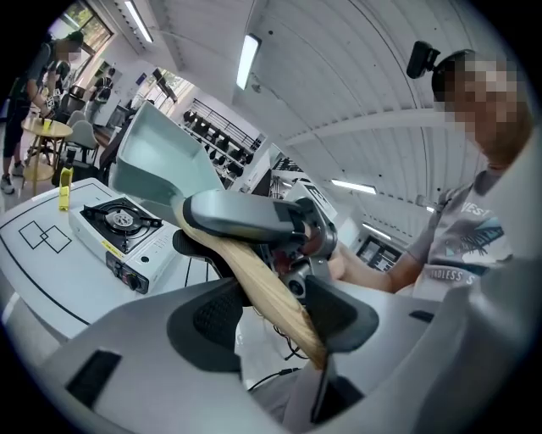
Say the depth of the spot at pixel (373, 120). 1.17 m
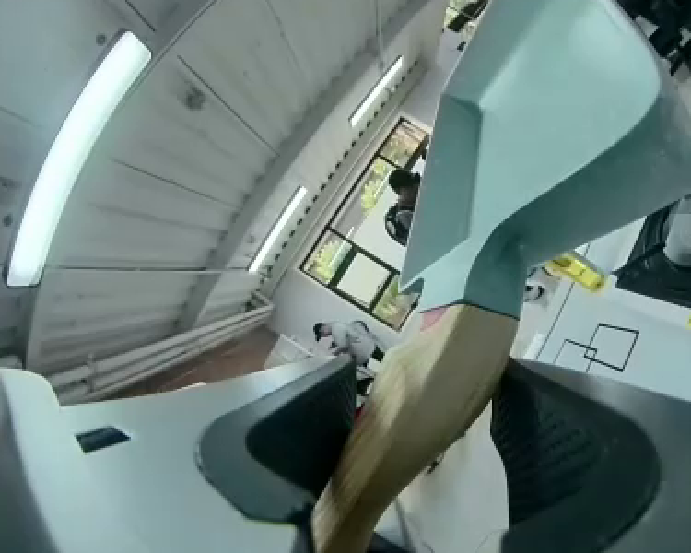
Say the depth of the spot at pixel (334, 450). 0.09 m
